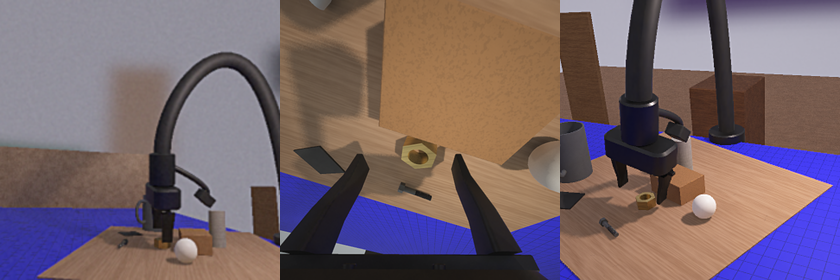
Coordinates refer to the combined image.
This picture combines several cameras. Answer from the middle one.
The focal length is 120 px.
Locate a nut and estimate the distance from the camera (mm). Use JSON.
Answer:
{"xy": [417, 156], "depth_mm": 131}

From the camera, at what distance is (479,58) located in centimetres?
4.7

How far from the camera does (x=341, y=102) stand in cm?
11.3

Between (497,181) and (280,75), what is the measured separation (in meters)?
0.24

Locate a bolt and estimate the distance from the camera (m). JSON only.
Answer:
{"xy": [413, 191], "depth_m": 0.176}

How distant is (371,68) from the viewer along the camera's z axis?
0.297 ft

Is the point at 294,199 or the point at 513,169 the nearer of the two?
the point at 513,169

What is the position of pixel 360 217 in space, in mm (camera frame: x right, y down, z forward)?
(-163, 211, 327)

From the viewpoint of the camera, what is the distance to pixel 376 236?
43.0 centimetres

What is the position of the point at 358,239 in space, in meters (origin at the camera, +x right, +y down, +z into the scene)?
(-0.266, 0.431, 0.520)

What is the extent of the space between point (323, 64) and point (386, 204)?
0.24 m

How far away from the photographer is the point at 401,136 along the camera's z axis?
126mm

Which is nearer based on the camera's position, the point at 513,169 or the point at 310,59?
the point at 310,59

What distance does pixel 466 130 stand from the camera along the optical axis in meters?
0.07

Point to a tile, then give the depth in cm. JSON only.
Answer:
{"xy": [319, 160], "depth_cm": 17.6}

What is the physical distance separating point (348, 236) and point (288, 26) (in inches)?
27.65

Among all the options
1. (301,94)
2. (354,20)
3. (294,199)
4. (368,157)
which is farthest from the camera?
(294,199)

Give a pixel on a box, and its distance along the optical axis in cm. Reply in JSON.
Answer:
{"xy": [466, 77], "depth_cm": 5.1}

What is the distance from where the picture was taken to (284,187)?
0.28 metres

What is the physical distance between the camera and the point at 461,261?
0.194 feet
